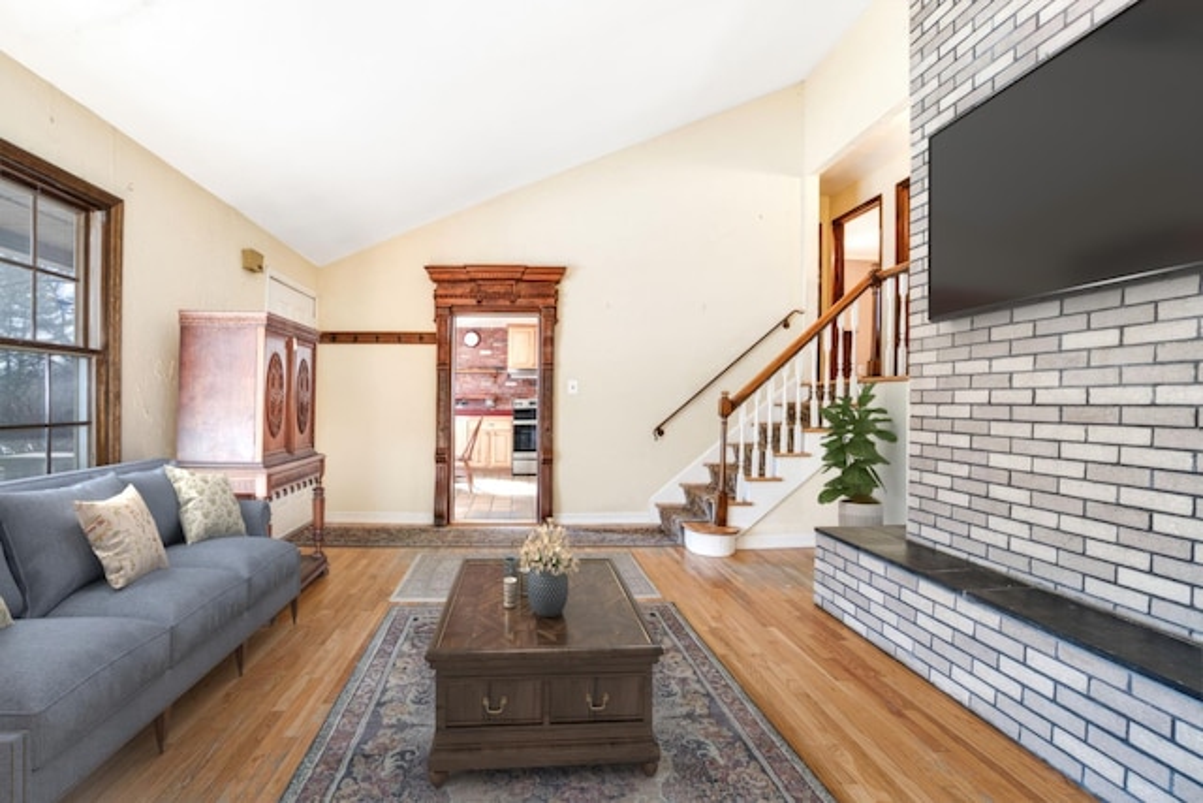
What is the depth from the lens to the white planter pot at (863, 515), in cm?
393.6
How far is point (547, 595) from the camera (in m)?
2.020
